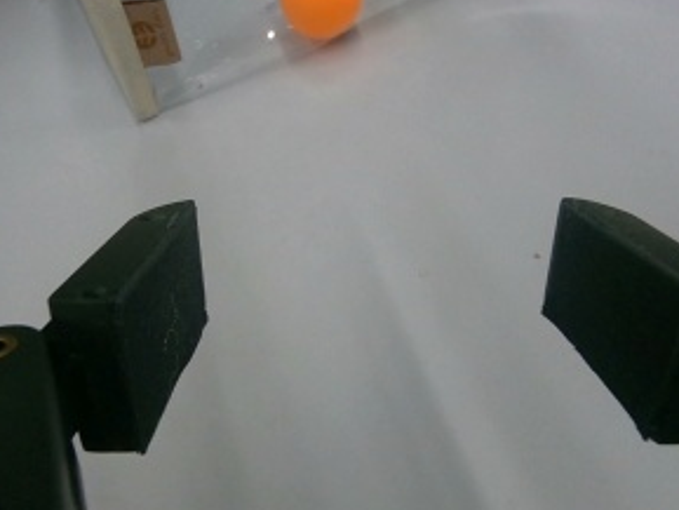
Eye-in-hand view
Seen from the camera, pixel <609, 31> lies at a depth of 9.7 in.
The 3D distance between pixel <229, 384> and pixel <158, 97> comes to 6.0 in.
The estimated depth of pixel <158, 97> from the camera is 10.2 in.
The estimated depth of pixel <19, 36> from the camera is 11.3 in.
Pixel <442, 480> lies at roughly 7.0 in from the camera.
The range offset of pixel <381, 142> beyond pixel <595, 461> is 2.3 in.
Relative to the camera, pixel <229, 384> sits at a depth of 7.8 in.
